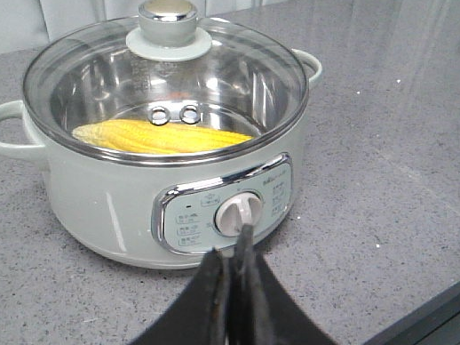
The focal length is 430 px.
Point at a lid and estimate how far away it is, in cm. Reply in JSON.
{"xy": [119, 76], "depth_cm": 44.5}
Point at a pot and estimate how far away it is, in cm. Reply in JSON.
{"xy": [151, 211], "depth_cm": 31.3}
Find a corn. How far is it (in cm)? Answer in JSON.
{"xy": [123, 135], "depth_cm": 38.4}
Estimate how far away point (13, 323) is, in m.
0.345
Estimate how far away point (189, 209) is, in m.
0.310
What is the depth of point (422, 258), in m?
0.407
